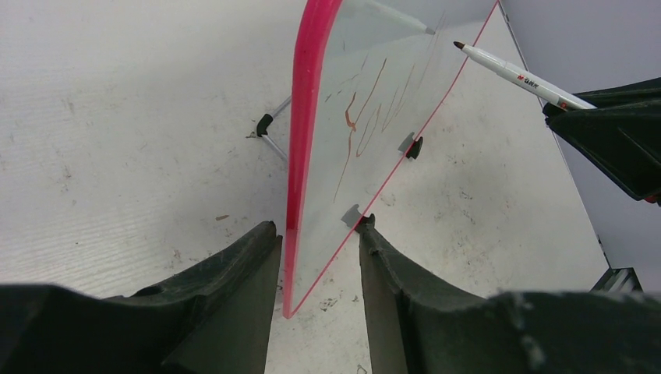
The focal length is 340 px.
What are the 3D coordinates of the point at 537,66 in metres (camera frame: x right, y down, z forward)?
(0.481, -0.287, 0.769)

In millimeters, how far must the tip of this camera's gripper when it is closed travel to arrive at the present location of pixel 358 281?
245

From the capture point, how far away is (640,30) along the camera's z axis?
0.62 meters

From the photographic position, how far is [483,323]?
3.4 centimetres

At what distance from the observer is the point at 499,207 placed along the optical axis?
0.55 meters

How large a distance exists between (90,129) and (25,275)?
4.72 inches

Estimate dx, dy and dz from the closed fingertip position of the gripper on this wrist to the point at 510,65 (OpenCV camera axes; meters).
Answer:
(0.123, -0.098, 0.066)

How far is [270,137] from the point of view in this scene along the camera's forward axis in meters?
0.36

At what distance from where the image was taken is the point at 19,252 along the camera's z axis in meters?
0.24

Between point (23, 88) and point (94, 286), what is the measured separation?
0.17 meters

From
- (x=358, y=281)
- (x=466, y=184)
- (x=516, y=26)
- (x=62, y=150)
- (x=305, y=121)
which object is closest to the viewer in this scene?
(x=305, y=121)

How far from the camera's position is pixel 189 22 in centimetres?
34.6

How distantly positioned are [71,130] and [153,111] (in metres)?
0.07

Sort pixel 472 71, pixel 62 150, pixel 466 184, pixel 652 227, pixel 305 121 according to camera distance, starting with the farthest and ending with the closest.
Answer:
pixel 652 227 > pixel 472 71 > pixel 466 184 > pixel 62 150 > pixel 305 121

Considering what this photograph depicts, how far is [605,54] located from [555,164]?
0.24m

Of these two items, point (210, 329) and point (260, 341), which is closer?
point (210, 329)

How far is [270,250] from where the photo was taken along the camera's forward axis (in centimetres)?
12.3

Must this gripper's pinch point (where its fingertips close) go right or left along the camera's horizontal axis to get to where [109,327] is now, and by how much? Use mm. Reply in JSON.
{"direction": "left", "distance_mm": 22}

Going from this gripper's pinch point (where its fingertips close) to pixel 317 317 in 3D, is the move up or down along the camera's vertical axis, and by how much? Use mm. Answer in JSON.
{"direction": "down", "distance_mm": 111}

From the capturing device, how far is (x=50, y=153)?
0.26 m

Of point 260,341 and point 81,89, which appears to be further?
point 81,89

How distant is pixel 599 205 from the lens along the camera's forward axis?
743mm

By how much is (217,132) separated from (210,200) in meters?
0.07

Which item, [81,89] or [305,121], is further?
[81,89]

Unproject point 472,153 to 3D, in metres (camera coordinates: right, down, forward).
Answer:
(0.233, -0.062, 0.543)

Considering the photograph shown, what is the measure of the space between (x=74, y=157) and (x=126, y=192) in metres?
0.05

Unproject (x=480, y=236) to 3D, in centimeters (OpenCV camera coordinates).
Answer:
(22.8, 6.8, 50.5)
